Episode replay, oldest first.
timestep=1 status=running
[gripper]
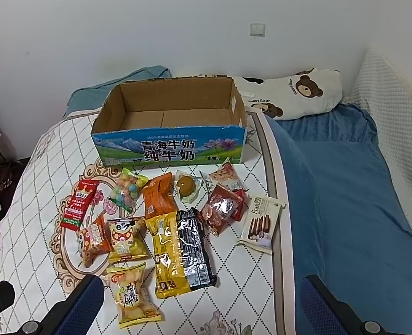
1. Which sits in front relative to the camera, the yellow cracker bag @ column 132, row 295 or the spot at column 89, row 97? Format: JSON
{"estimate": "yellow cracker bag @ column 132, row 295"}
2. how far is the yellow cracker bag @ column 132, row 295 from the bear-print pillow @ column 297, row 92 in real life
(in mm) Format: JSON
{"estimate_mm": 1209}
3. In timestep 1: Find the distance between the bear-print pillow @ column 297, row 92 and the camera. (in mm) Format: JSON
{"estimate_mm": 1172}
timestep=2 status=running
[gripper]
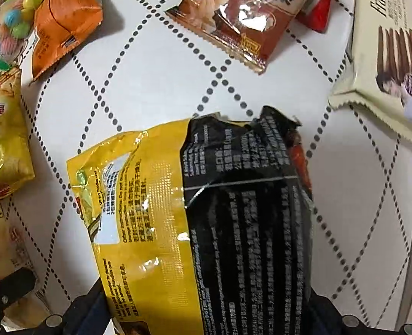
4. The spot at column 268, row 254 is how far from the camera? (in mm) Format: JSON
{"estimate_mm": 67}
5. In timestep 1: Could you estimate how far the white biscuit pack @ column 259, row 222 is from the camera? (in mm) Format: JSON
{"estimate_mm": 475}
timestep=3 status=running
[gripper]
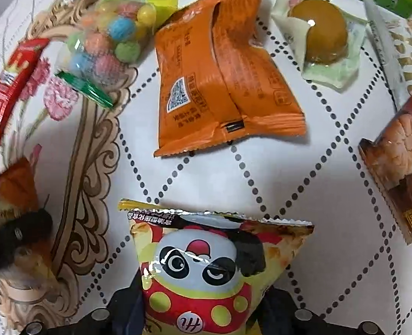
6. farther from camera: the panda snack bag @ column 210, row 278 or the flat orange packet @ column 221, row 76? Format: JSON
{"estimate": "flat orange packet"}
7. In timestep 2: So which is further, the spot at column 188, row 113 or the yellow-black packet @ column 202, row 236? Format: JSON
{"estimate": "spot at column 188, row 113"}
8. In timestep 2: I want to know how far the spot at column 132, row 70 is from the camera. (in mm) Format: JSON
{"estimate_mm": 119}
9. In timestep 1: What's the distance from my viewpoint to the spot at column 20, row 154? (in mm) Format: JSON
{"estimate_mm": 1604}
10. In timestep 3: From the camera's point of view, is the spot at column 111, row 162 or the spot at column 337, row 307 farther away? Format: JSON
{"estimate": "spot at column 111, row 162"}
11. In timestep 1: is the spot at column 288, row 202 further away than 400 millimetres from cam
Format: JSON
{"estimate": true}
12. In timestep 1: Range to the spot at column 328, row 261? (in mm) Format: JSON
{"estimate_mm": 689}
